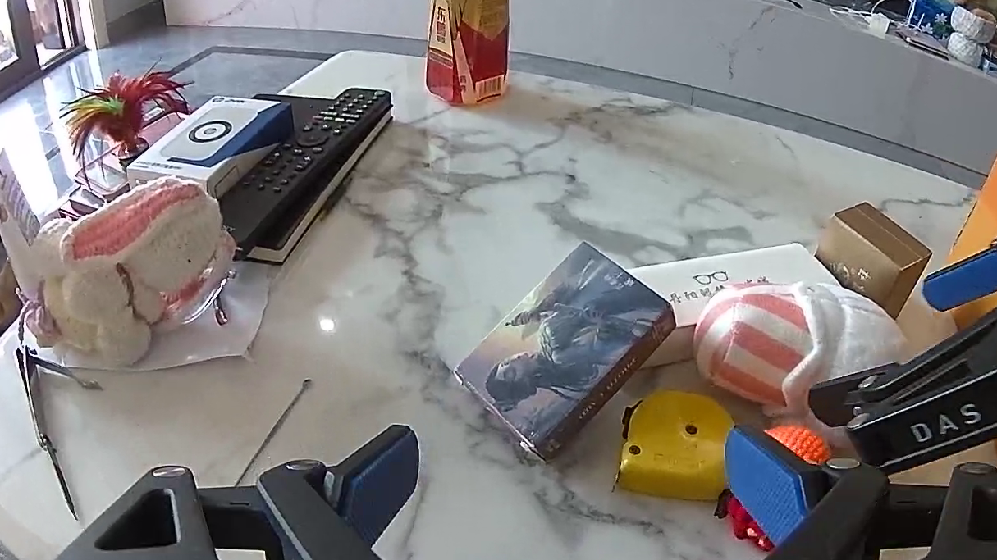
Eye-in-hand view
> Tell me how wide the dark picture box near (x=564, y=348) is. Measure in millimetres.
Approximately 61 millimetres.
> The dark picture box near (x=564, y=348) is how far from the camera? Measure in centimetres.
Its depth is about 26.2 centimetres.
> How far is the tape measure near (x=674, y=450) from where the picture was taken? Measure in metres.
Its depth is about 0.252 metres.
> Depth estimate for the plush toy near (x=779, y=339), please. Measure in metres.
The plush toy near (x=779, y=339) sits about 0.255 metres away.
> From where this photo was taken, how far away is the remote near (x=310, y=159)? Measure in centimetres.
Around 37.6 centimetres.
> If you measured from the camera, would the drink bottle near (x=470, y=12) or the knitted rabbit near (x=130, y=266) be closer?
That's the knitted rabbit.
